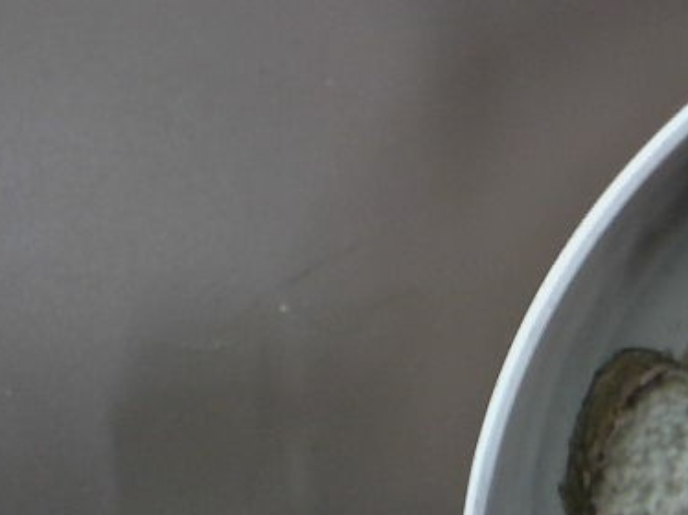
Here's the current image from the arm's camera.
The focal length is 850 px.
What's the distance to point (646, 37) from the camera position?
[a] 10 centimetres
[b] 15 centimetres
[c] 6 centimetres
[b] 15 centimetres
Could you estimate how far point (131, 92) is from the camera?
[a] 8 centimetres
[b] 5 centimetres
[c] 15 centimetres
[c] 15 centimetres
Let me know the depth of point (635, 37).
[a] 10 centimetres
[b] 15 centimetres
[b] 15 centimetres
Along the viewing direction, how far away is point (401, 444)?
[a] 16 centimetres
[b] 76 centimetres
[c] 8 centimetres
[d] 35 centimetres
[a] 16 centimetres
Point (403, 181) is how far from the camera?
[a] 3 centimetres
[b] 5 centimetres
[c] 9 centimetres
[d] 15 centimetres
[d] 15 centimetres
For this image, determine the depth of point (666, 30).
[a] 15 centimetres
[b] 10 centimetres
[a] 15 centimetres
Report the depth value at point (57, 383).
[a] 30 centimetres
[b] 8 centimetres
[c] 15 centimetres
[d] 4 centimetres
[c] 15 centimetres
